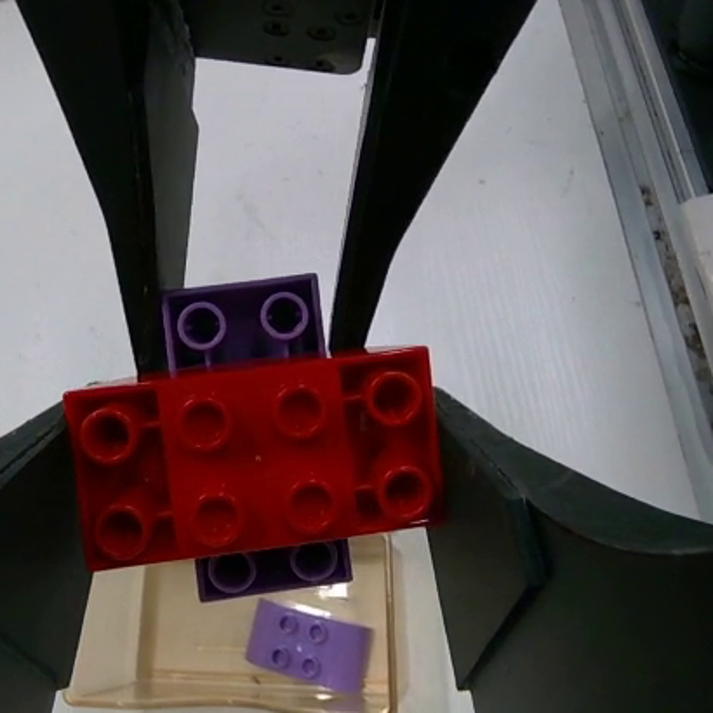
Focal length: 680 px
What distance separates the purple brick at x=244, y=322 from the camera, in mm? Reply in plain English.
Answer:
Looking through the camera, the purple brick at x=244, y=322 is about 138 millimetres away.
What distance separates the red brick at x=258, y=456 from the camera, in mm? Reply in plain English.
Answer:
Looking through the camera, the red brick at x=258, y=456 is about 116 millimetres away.
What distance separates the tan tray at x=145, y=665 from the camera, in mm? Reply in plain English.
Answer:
Looking through the camera, the tan tray at x=145, y=665 is about 379 millimetres away.
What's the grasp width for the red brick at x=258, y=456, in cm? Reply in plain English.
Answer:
For the red brick at x=258, y=456, the width is 3.2 centimetres.
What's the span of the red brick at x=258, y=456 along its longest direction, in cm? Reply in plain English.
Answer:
Based on the photo, the length of the red brick at x=258, y=456 is estimated at 6.3 centimetres.
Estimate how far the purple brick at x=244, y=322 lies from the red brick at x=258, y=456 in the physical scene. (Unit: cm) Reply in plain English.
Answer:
Going straight from the red brick at x=258, y=456 to the purple brick at x=244, y=322 covers 3.2 centimetres.
